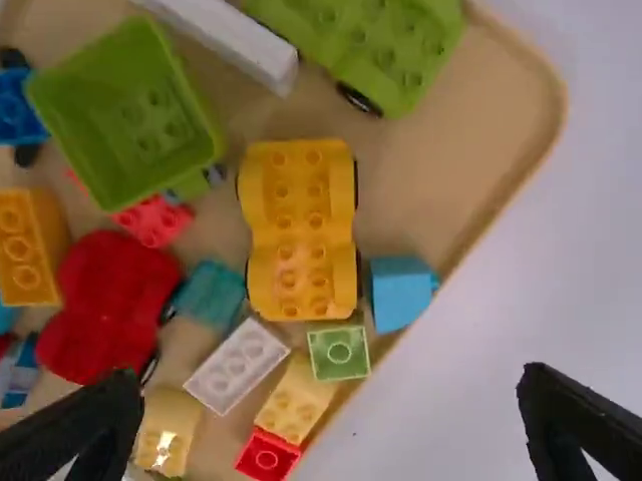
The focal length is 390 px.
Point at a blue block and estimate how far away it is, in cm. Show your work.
Position in the image: (404, 283)
Endpoints: (404, 257), (406, 326)
Size in pixels = √((406 − 404)² + (326 − 257)²) = 69 px
Real size ≈ 3.9 cm
Distance = focal length × real size ÷ size in pixels = 390 × 3.9 ÷ 69 = 22.0 cm
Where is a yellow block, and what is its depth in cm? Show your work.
Position in the image: (34, 232)
Endpoints: (35, 188), (35, 305)
Size in pixels = 305 − 188 = 117 px
Real size ≈ 6.6 cm
Distance = focal length × real size ÷ size in pixels = 390 × 6.6 ÷ 117 = 22.0 cm
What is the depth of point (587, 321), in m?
0.239
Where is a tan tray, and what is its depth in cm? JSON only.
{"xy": [439, 169], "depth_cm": 21.8}
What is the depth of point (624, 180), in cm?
21.8
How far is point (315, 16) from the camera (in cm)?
17.9
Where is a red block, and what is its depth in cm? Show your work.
Position in the image: (116, 283)
Endpoints: (63, 294), (158, 330)
Size in pixels = √((158 − 63)² + (330 − 294)²) = 102 px
Real size ≈ 5.7 cm
Distance = focal length × real size ÷ size in pixels = 390 × 5.7 ÷ 102 = 21.8 cm
